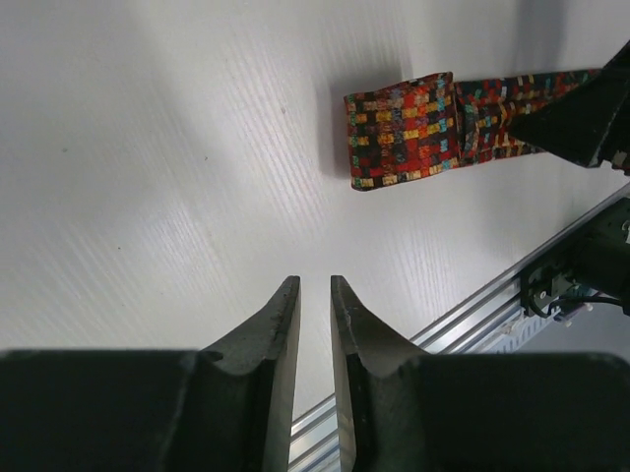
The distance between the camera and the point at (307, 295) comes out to 29.3 cm.
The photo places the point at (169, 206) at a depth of 22.2 cm.
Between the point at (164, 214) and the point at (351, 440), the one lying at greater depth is the point at (164, 214).
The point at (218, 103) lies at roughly 21.6 cm from the camera.
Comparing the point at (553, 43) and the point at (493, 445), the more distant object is the point at (553, 43).
